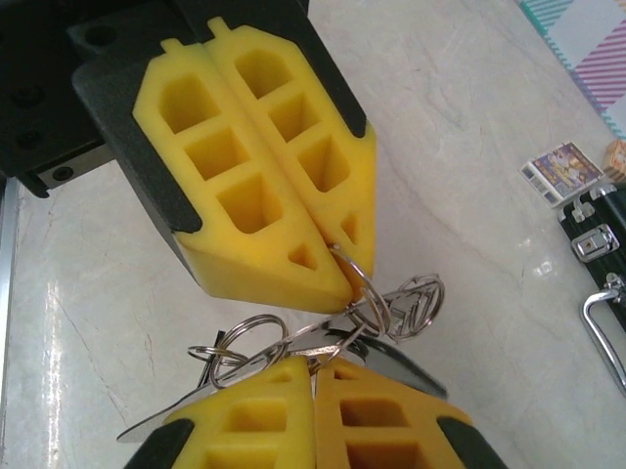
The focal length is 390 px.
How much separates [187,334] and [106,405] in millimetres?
70

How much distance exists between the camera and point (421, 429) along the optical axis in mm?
60

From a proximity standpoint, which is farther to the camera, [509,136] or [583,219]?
[509,136]

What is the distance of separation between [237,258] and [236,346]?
0.799 feet

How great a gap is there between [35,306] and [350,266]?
11.67 inches

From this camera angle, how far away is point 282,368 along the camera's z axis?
83 mm

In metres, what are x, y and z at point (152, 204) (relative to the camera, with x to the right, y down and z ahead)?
(-0.030, -0.006, 0.074)

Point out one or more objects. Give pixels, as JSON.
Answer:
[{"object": "keyring", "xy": [372, 304]}]

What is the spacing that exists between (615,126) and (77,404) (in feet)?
2.389

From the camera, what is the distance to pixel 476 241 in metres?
0.393

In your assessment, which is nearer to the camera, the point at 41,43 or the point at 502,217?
the point at 41,43

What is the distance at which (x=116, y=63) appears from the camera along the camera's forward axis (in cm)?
7.5

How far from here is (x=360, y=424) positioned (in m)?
0.073

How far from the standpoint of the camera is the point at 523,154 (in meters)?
0.469

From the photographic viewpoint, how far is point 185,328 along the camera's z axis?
0.977 ft

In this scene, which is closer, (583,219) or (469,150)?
(583,219)

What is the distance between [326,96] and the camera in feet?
0.279

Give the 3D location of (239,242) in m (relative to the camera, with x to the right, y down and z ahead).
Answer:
(-0.013, 0.001, 0.075)
